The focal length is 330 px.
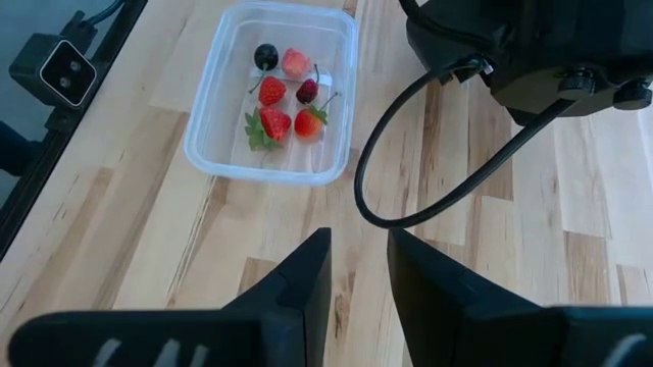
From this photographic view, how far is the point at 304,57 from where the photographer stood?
12.55 inches

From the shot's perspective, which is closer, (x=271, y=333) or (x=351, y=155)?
(x=271, y=333)

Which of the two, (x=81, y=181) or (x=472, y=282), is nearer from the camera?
(x=472, y=282)

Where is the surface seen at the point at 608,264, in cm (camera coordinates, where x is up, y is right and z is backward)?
(-6.8, 24.2, -28.4)

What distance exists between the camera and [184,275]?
0.26m

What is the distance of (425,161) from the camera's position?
0.30 meters

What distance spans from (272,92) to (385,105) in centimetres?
10.8

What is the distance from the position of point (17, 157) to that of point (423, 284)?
357 millimetres

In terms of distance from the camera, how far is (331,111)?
31.5 centimetres

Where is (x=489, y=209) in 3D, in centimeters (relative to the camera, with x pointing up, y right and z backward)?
(-2.1, 14.3, -29.4)

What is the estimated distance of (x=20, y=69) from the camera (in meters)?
0.25

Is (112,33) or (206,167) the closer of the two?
(206,167)

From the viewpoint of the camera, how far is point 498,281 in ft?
0.90

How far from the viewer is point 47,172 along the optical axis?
27.9 cm

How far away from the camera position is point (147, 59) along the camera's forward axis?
32.4 centimetres

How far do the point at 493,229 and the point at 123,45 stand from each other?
0.40 meters

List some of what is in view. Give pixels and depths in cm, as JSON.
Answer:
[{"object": "dark round berry", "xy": [266, 54], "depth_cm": 31.8}]
